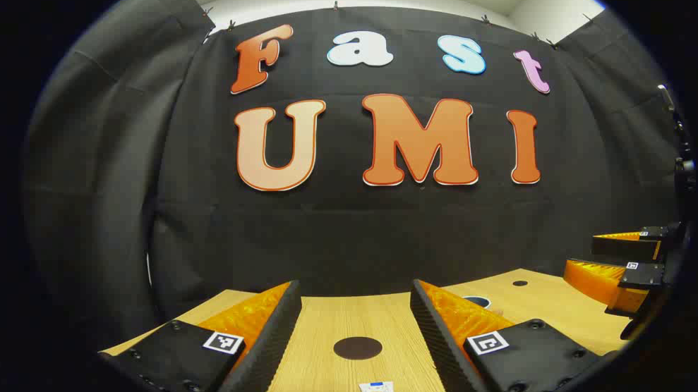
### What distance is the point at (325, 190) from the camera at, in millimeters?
671mm.

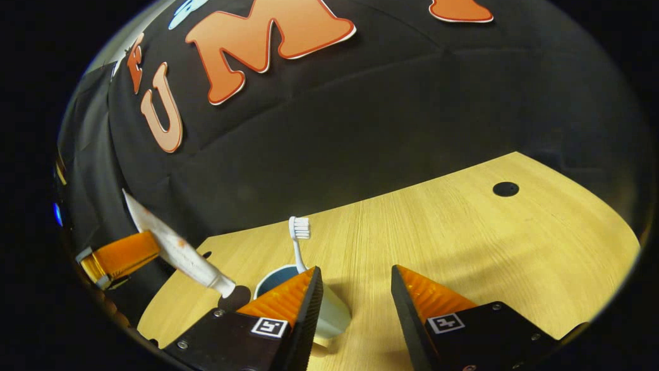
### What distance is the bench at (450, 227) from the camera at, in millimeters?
295mm.

